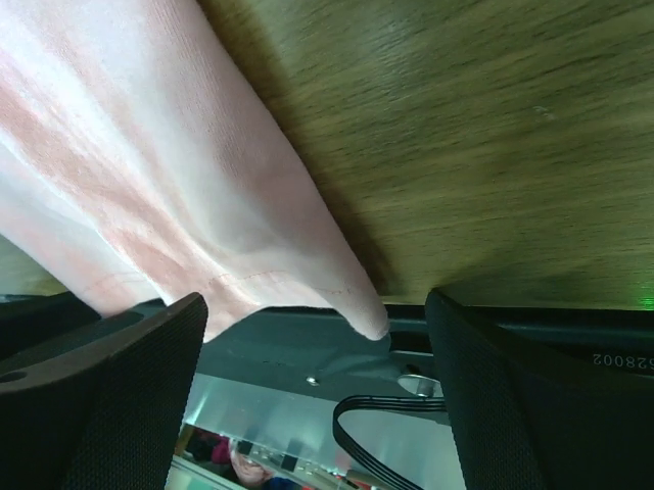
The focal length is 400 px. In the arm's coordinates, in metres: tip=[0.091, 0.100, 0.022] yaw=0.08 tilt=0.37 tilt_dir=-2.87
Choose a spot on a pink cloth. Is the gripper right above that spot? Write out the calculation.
Pink cloth: at (153, 183)
Spot straight below the gripper: (316, 293)
Gap right in the picture ≈ -0.065 m
Gap up in the picture ≈ 0.029 m
Picture right, in the arm's axes = (cos(yaw), sin(yaw)) = (cos(0.08), sin(0.08)) = (0.997, 0.080)
Picture up, in the arm's axes = (-sin(yaw), cos(yaw)) = (-0.080, 0.997)
Move = gap right * picture right + gap up * picture up = -0.065 * (0.997, 0.080) + 0.029 * (-0.080, 0.997) = (-0.067, 0.024) m
New position = tip + move = (0.091, 0.100) + (-0.067, 0.024) = (0.024, 0.124) m
Length of the move = sqrt((-0.067)^2 + 0.024^2) = 0.071 m
Lined up (within 0.02 m)? 0.071 >= 0.02, so no
